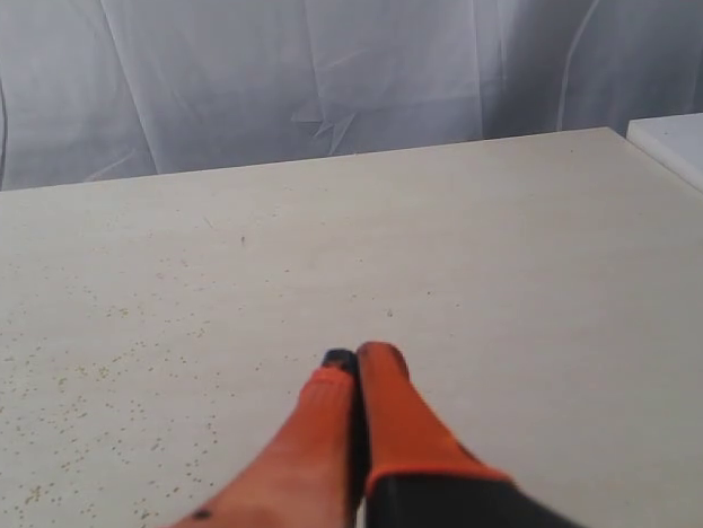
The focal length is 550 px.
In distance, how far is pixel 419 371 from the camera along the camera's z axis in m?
0.373

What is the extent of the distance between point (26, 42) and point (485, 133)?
2.001ft

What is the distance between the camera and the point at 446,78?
736mm

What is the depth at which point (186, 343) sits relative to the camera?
1.364ft

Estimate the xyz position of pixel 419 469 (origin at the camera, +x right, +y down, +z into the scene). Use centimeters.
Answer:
(0.9, 2.7, 7.4)

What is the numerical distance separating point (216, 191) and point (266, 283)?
0.656ft

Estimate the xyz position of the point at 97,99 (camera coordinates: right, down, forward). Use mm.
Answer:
(-336, -217, 734)

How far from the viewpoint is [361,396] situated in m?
0.102

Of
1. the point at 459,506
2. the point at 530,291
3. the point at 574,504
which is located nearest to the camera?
the point at 459,506

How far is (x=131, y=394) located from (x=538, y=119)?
2.090 ft

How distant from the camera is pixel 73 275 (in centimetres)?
50.4

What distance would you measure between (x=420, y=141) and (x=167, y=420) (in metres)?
0.551

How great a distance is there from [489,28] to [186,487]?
0.633 m

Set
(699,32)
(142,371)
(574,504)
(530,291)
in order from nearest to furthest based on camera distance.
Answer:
(574,504) → (142,371) → (530,291) → (699,32)

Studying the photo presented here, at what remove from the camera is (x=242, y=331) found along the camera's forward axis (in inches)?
16.63

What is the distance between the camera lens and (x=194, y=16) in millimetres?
679

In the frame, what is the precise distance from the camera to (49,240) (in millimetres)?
559

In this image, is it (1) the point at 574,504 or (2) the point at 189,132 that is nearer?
(1) the point at 574,504

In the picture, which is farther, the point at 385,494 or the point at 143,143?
the point at 143,143

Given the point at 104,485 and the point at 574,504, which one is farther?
the point at 104,485

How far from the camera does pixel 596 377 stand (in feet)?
1.172

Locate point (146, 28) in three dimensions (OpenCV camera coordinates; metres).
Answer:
(-0.255, -0.292, 0.684)

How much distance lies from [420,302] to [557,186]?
9.16 inches
